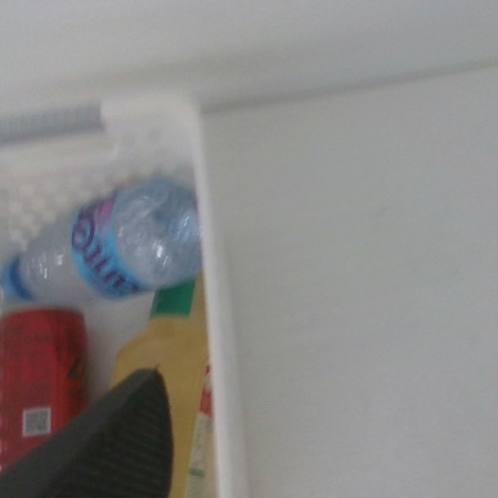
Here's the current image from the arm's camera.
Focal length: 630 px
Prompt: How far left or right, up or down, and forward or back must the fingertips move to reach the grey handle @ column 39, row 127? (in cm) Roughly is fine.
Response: Left: 18cm, up: 1cm, forward: 26cm.

